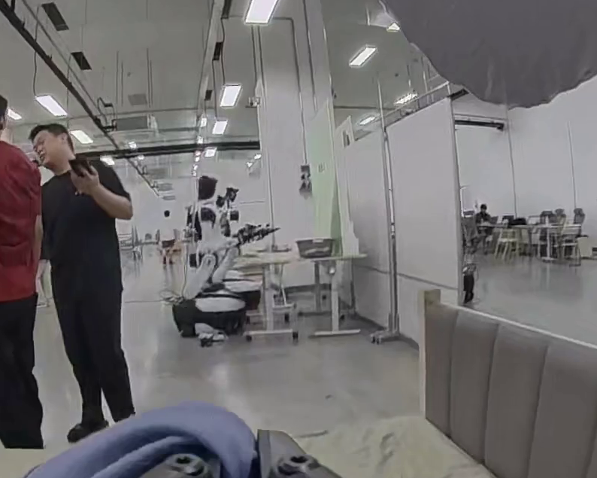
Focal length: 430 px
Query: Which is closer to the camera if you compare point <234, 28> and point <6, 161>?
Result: point <6, 161>
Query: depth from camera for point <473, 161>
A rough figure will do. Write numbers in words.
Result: one thousand forty-nine centimetres
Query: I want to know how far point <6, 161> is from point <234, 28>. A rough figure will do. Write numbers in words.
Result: six hundred eighty-four centimetres
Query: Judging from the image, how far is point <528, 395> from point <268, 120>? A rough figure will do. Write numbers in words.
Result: six hundred seven centimetres
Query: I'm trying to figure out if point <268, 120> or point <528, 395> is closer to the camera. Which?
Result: point <528, 395>
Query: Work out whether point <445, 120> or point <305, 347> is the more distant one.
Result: point <305, 347>
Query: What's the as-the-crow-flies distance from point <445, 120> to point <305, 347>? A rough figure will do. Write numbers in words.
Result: two hundred fifteen centimetres
